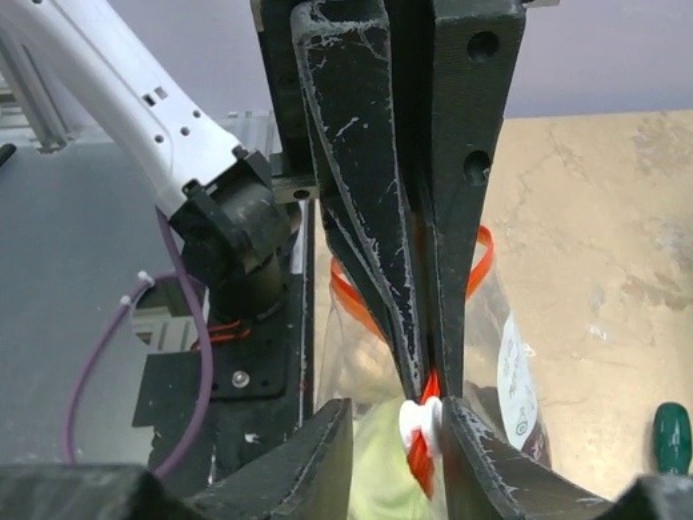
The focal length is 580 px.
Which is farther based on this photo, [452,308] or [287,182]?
[287,182]

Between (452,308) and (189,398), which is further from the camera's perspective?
(189,398)

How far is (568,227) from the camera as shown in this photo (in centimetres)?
57.4

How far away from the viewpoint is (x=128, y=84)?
1.329ft

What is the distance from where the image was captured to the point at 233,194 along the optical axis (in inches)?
16.59

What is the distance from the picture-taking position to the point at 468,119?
145 mm

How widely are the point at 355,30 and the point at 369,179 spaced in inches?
1.49

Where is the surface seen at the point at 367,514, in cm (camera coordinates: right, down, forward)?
(0.8, 10.1, 22.9)

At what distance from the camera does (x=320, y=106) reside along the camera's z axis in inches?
5.49

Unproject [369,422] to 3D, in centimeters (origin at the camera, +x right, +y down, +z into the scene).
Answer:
(1.1, 7.3, 26.0)

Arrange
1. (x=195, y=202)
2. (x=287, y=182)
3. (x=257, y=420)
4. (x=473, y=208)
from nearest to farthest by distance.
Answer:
(x=473, y=208)
(x=287, y=182)
(x=195, y=202)
(x=257, y=420)

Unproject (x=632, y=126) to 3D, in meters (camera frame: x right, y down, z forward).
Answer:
(0.352, -0.165, 0.680)

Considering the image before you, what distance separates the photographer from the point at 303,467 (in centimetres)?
9.0

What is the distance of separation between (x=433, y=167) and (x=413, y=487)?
0.14m

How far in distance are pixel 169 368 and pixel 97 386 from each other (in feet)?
0.19

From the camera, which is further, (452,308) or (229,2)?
(229,2)

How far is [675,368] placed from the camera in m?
0.46

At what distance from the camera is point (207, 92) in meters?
0.71

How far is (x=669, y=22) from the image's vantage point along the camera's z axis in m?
0.64

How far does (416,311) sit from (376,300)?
0.058ft

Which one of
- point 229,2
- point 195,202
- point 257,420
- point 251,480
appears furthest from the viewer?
point 229,2

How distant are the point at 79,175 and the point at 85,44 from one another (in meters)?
0.30

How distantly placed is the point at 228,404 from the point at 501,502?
41.9 centimetres
